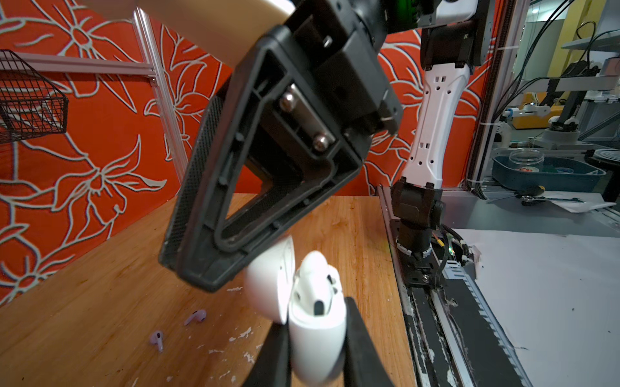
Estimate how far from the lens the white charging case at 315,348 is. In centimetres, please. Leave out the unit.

6.7

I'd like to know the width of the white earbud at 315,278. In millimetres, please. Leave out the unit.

13

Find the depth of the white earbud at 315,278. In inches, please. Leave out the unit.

3.1

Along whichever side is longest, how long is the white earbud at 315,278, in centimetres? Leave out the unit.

2.2

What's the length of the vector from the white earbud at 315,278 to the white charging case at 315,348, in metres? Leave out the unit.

0.019

